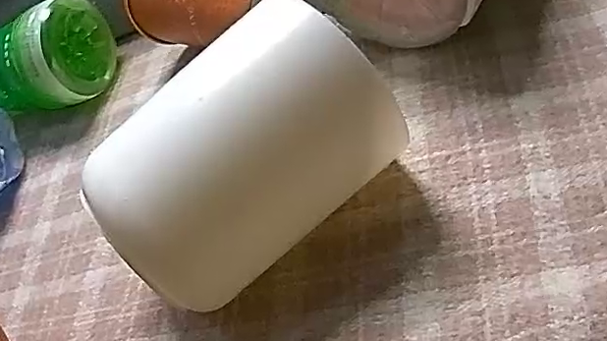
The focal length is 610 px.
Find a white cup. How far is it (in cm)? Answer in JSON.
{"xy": [279, 120], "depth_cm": 17.3}
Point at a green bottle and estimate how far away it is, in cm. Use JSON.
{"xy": [56, 58], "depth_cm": 31.2}
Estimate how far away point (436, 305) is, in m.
0.182
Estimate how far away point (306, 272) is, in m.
0.212
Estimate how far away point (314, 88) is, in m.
0.172
